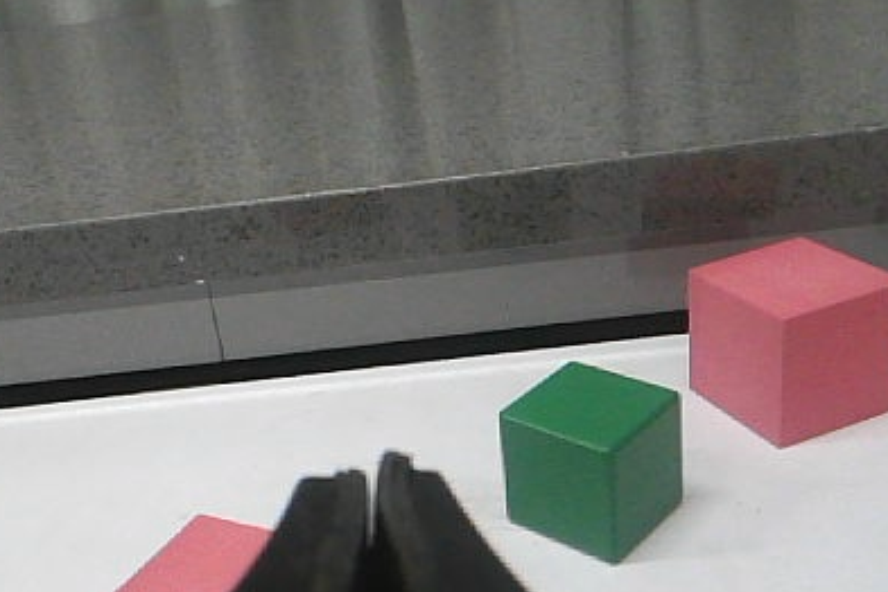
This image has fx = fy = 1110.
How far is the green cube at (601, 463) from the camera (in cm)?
42.1
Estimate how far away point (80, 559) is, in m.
0.445
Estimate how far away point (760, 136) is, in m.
0.504
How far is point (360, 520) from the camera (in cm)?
10.0
